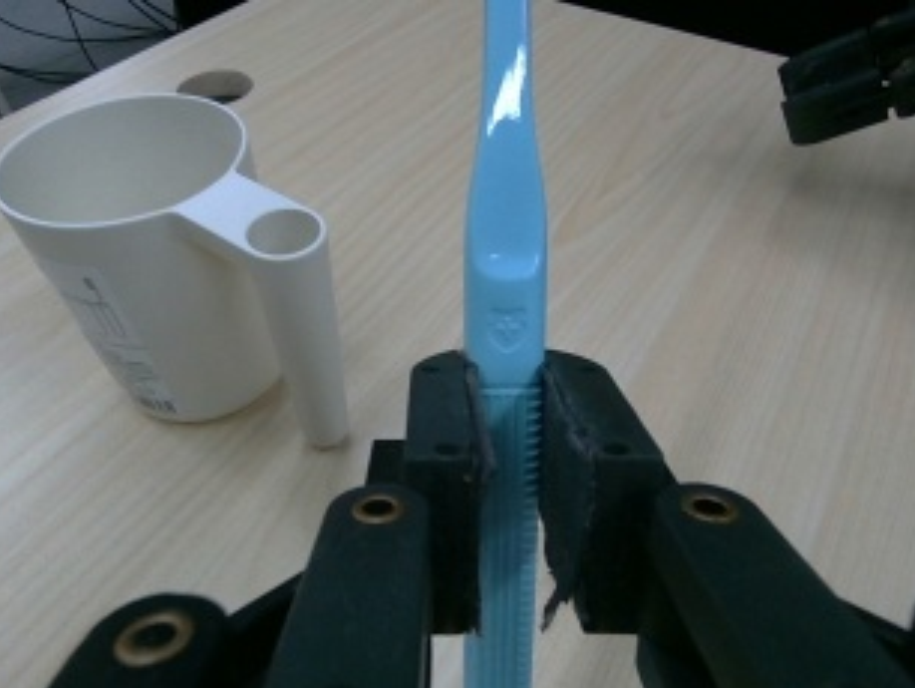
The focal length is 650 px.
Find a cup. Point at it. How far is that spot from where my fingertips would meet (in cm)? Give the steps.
Where the fingertips would meet: at (507, 402), depth ≈ 11.4 cm
Cup: at (180, 255), depth ≈ 19.1 cm
Ahead = object depth - fingertip depth = 19.1 - 11.4 = 7.7 cm
Right of the fingertips ≈ -9.0 cm
Down from the fingertips ≈ -3.8 cm
Distance = √(ahead² + right² + down²) = √(7.7² + (-9.0)² + (-3.8)²) = 12.4 cm
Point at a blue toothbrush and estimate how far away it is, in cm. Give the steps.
Pixel: (506, 225)
Edges: (473, 358), (542, 358)
Apparent span = 542 - 473 = 69 px
True span ≈ 1.0 cm
Depth = focal length × true span / apparent span = 650 × 1.0 / 69 = 9.4 cm
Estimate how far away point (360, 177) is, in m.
0.36
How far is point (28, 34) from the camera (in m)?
1.86
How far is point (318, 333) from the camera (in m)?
0.20
